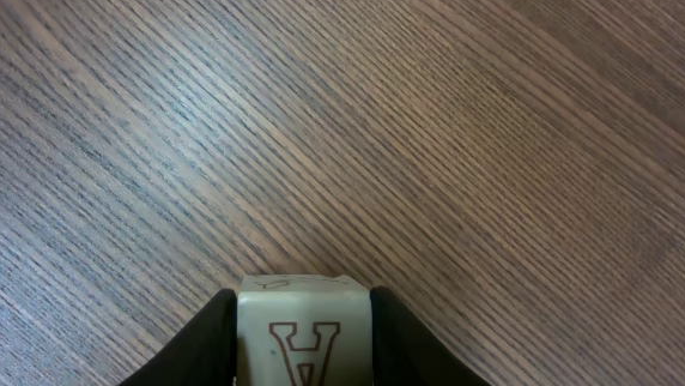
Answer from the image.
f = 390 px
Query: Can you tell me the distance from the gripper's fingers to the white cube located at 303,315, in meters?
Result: 0.010
